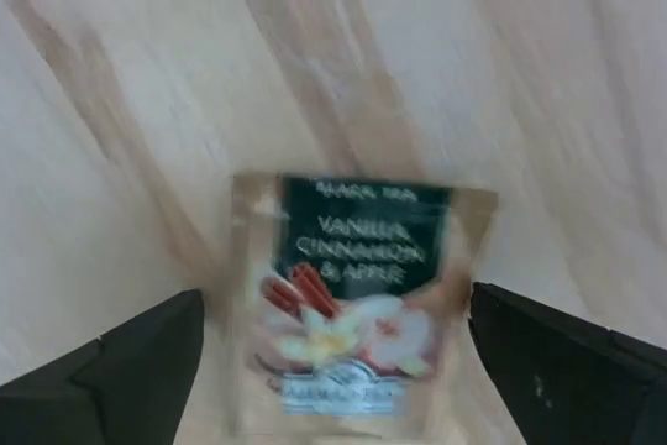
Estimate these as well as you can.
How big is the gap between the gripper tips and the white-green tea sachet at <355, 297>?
Roughly 1 centimeter.
